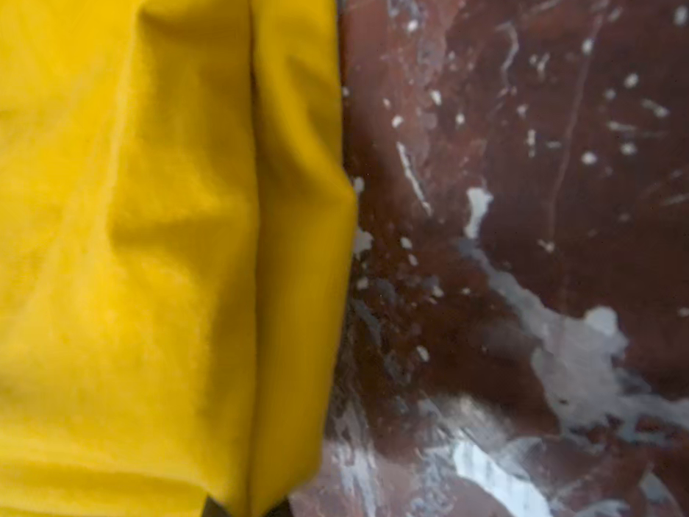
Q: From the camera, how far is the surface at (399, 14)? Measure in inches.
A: around 4.4in
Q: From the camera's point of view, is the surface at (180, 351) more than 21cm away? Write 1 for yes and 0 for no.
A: 0
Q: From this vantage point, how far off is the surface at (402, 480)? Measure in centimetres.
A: around 13.4cm
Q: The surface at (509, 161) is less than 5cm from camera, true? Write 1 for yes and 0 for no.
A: 0
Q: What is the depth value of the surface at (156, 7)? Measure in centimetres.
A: around 10.7cm
